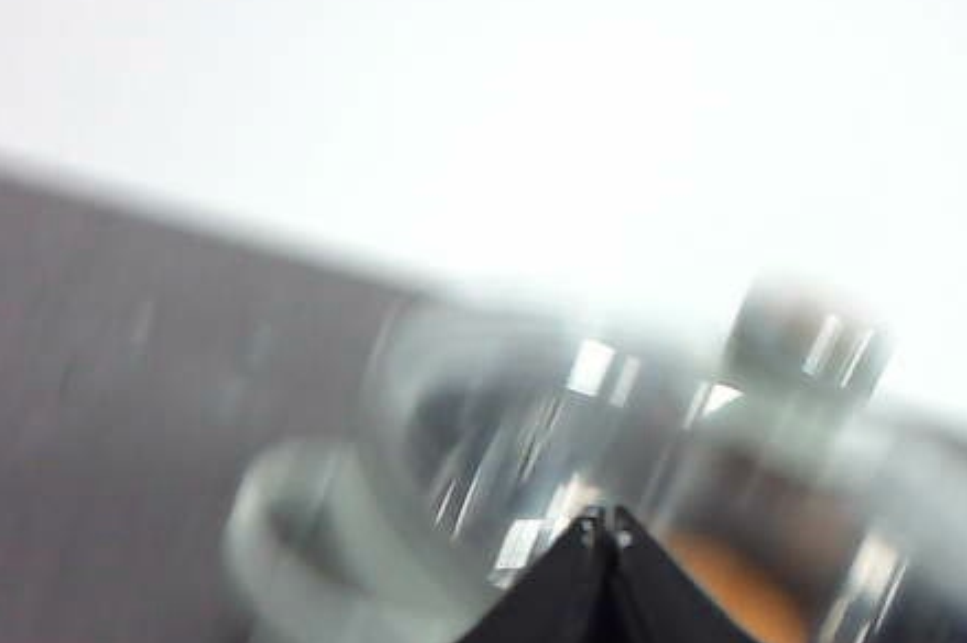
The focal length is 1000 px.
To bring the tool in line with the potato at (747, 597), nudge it right.
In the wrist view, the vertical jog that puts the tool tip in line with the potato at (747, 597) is 131 mm down.
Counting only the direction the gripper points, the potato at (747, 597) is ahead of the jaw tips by 175 mm.
